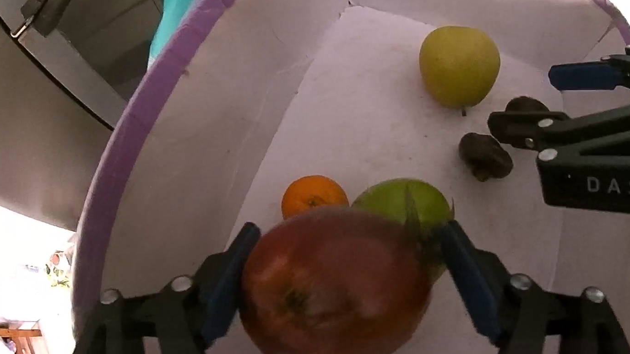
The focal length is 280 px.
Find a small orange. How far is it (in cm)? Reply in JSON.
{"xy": [311, 192], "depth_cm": 15.4}
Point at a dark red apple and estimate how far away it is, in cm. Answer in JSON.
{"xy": [336, 287], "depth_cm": 7.6}
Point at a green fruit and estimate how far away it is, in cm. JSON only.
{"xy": [458, 58], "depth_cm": 17.5}
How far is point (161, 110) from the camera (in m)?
0.092
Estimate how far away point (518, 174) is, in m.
0.197
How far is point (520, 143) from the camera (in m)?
0.126
